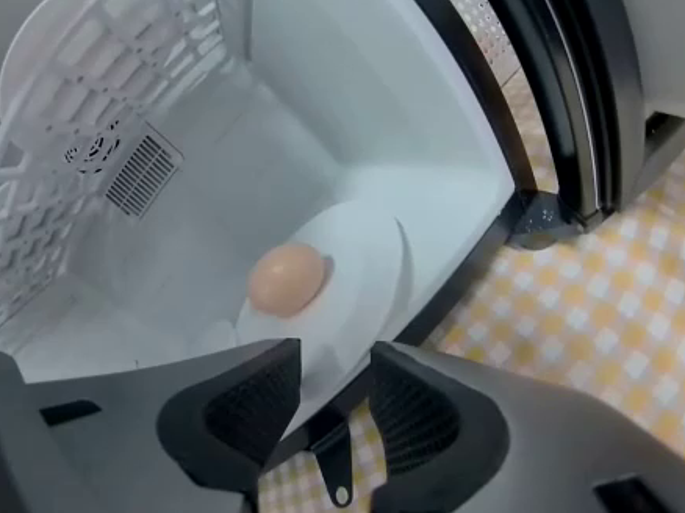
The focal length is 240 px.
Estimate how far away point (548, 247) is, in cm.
12.0
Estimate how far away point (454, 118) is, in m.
0.102
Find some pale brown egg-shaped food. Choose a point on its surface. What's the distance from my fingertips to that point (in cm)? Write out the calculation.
Where the fingertips would meet: at (320, 341), depth ≈ 10.7 cm
Pale brown egg-shaped food: at (288, 279), depth ≈ 14.0 cm
Forward = object depth − fingertip depth = 14.0 − 10.7 = 3.3 cm
Right of the fingertips ≈ -2.1 cm
Down from the fingertips ≈ -2.4 cm
Distance = √(forward² + right² + down²) = √(3.3² + (-2.1)² + (-2.4)²) = 4.6 cm
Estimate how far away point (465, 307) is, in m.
0.143
